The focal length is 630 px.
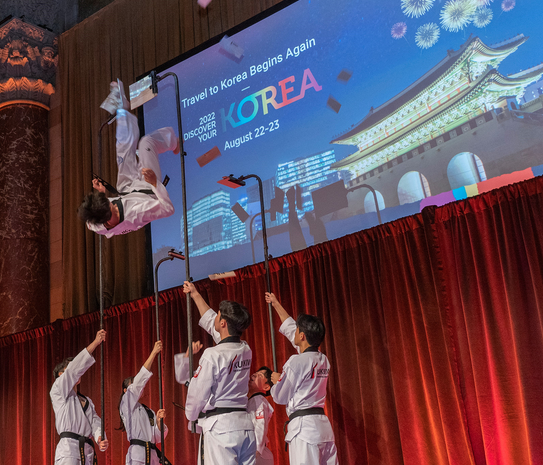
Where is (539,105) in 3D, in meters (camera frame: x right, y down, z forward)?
(1.85, -0.88, 4.34)

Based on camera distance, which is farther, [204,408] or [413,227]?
[413,227]

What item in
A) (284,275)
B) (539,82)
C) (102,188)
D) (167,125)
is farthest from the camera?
(167,125)

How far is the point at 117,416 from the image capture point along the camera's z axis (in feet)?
20.2

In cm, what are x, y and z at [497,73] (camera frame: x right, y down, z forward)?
(164, -115, 457)

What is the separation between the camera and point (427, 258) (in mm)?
4581

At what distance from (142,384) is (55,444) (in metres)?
2.21

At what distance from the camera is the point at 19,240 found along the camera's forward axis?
7.54 m

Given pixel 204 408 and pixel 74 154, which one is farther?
pixel 74 154

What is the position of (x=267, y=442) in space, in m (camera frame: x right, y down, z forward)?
(-0.03, 1.58, 4.76)

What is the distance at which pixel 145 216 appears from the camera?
11.3 ft

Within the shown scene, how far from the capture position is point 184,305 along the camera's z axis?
19.3ft

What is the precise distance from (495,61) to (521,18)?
35cm

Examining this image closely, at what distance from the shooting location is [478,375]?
4.20 meters

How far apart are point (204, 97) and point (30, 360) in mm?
3414

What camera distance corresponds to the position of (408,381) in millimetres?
4446

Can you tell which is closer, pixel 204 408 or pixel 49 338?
pixel 204 408

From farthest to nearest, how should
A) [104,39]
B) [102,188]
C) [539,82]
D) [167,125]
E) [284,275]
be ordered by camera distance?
[104,39], [167,125], [284,275], [539,82], [102,188]

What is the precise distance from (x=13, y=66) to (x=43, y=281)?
110 inches

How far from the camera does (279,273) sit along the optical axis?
5342 mm

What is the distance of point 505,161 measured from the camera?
4.49 meters

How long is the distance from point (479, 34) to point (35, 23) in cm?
594

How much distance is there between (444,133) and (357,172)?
0.77 metres
